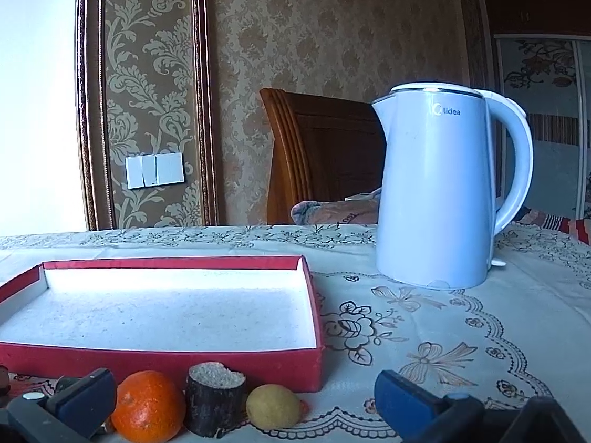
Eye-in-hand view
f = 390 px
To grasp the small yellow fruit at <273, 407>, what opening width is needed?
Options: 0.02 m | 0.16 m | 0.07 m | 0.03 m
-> 0.03 m
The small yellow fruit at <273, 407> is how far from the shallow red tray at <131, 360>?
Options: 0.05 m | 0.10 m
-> 0.10 m
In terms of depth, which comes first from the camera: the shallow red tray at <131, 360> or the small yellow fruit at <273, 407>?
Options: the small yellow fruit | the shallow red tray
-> the small yellow fruit
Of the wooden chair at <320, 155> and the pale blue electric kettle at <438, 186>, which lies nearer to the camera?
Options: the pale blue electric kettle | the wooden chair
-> the pale blue electric kettle
